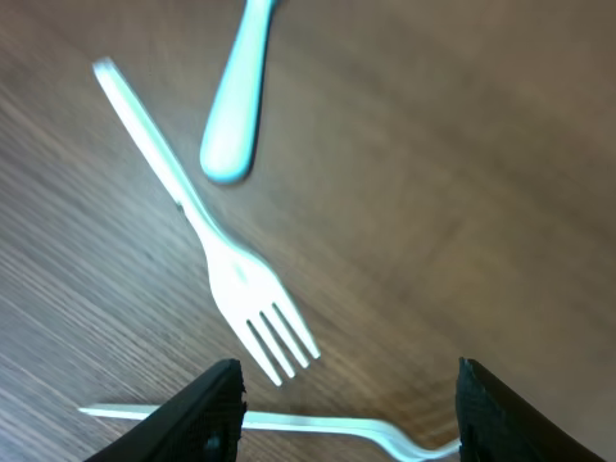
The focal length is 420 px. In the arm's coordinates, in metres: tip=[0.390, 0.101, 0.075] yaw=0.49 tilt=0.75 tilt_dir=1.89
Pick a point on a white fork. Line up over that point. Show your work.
White fork: pixel (253, 300)
Where the gripper would land: (317, 366)
Error right in the image: about -0.028 m
Error up in the image: about 0.026 m
Image right, in the arm's axes = (cos(yaw), sin(yaw)) = (cos(0.49), sin(0.49)) = (0.882, 0.471)
Image up, in the arm's axes = (-sin(yaw), cos(yaw)) = (-0.471, 0.882)
Move = error right * image right + error up * image up = -0.028 * (0.882, 0.471) + 0.026 * (-0.471, 0.882) = (-0.037, 0.010) m
Goal = tip + move = (0.390, 0.101) + (-0.037, 0.010) = (0.353, 0.111) m
Distance to move = sqrt((-0.037)^2 + 0.010^2) = 0.038 m
Lined up before the move (within 0.02 m)? 0.038 >= 0.02, so no
